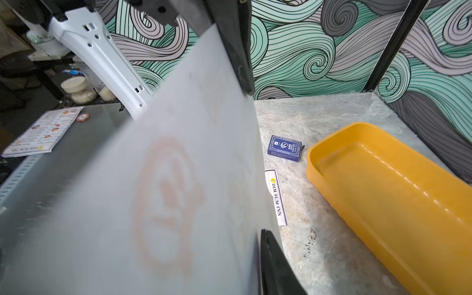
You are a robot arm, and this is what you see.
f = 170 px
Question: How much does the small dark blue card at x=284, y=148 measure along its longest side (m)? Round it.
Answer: 0.09 m.

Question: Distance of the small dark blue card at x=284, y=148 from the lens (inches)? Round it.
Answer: Its depth is about 19 in.

